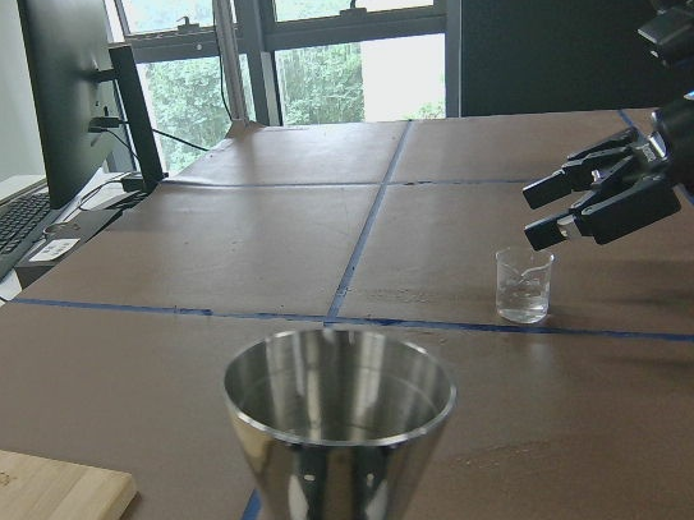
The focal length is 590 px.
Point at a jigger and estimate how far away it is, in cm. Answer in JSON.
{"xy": [334, 450], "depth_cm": 18.2}
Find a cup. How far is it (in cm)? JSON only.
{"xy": [524, 270], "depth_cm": 56.6}
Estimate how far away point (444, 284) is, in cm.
63.4
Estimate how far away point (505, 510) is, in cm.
37.3
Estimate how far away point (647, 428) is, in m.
0.418
